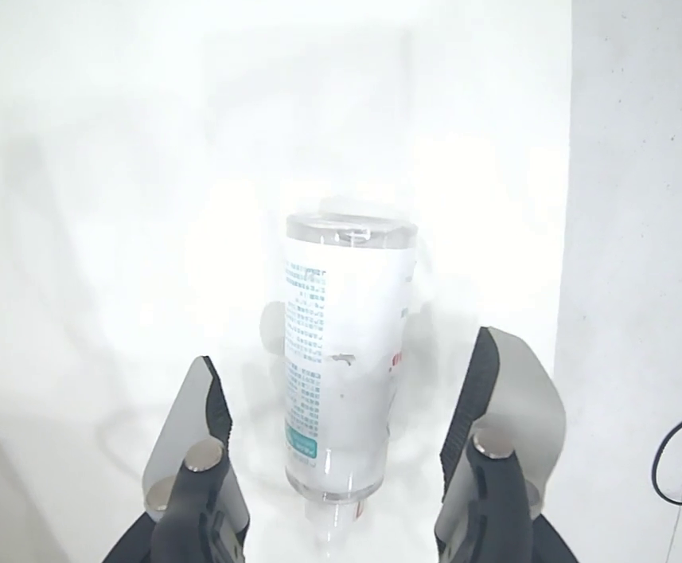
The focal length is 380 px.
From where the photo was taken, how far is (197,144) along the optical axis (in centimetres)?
13.9

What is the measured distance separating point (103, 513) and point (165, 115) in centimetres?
20.0

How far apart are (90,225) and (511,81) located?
156mm

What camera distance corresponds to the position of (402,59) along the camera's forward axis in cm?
12.4

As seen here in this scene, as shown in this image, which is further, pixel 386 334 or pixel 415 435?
pixel 415 435

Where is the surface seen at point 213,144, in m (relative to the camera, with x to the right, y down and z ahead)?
(-0.043, -0.045, 0.139)

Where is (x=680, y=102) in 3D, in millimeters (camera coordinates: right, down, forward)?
(550, -294, 604)

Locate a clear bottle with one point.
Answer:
(340, 291)

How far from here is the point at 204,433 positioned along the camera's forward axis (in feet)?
0.302

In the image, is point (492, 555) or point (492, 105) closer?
point (492, 555)

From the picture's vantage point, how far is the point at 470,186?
129 millimetres

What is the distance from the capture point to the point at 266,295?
5.88 inches

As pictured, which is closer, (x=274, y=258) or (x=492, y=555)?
(x=492, y=555)

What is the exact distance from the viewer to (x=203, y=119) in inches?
5.40

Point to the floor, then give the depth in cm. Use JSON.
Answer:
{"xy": [656, 154], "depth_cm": 62.4}

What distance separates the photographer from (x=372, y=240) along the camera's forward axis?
99mm

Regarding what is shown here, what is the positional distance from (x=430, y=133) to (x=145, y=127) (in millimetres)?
97

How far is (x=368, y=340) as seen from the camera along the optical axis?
0.105 meters
